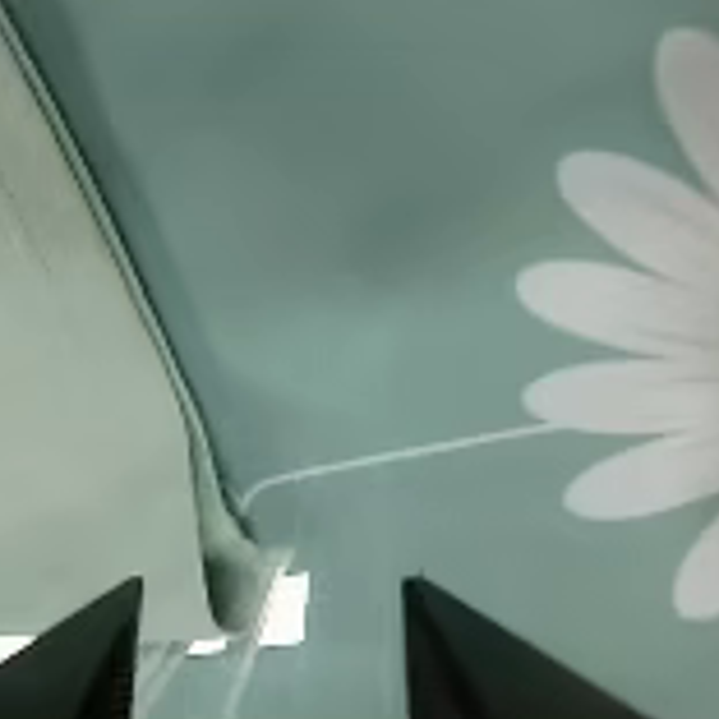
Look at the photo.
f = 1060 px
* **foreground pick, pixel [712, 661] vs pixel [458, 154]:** pixel [458, 154]
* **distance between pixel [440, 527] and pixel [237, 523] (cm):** 5
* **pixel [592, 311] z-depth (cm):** 20
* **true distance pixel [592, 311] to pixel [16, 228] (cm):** 12
